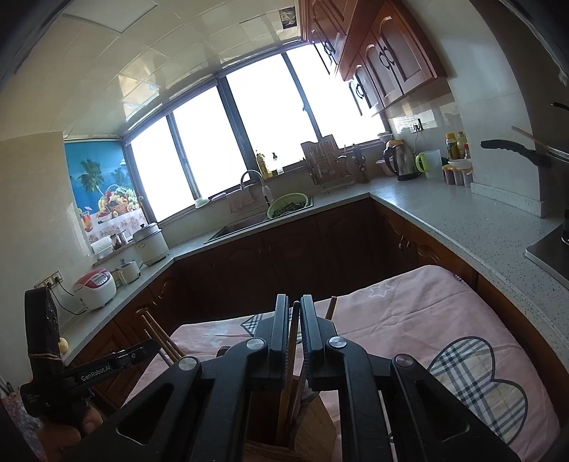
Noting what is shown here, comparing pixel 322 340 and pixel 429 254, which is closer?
pixel 322 340

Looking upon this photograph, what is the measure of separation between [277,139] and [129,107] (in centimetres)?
142.0

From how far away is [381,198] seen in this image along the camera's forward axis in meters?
0.913

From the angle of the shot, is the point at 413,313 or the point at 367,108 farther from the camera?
the point at 367,108

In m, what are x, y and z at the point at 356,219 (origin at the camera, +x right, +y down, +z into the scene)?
(0.366, -0.134, 1.154)

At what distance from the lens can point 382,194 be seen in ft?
3.150

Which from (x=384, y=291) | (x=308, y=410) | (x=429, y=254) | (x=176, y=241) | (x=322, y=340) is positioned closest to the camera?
(x=322, y=340)

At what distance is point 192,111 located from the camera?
5.199 ft

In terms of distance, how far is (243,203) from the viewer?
1.693m

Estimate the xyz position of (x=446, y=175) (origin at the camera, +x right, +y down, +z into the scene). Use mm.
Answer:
(684, -297, 739)

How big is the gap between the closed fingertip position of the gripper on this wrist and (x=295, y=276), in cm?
118.3

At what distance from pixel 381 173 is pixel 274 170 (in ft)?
2.651

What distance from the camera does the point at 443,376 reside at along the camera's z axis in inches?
7.55

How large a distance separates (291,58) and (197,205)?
1.543 m

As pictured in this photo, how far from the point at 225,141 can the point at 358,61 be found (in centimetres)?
122.5

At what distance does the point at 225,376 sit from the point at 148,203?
2361 millimetres

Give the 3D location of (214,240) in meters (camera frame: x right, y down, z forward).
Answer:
(-0.481, -0.021, 1.357)

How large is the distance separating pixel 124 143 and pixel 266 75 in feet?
5.335

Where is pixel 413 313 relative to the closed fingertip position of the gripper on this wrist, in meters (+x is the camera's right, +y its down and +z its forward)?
(0.217, 0.086, 0.195)

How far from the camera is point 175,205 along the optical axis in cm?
190.3

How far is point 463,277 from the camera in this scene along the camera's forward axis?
375 mm

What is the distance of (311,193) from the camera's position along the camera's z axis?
159.6cm

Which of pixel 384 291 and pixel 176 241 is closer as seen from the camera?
pixel 384 291

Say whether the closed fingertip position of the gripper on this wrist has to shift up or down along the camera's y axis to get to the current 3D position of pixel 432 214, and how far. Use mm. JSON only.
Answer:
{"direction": "up", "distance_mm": 122}

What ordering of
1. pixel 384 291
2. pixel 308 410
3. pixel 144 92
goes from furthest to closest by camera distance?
pixel 144 92 > pixel 384 291 > pixel 308 410

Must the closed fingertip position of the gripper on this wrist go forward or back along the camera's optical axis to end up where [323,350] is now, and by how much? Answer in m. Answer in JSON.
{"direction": "back", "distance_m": 0.056}

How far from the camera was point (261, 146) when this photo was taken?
5.381ft
